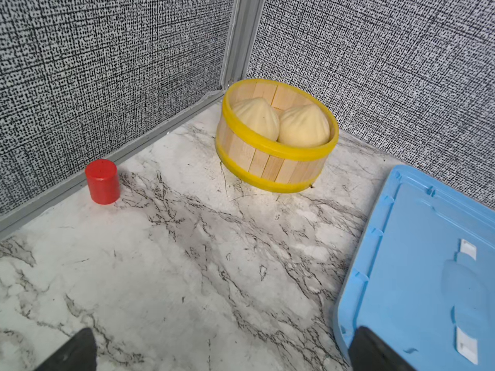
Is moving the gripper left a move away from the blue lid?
Yes
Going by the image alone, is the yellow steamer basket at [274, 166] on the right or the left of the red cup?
Right
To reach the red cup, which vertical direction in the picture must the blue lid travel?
Up
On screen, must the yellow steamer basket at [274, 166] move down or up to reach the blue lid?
Down
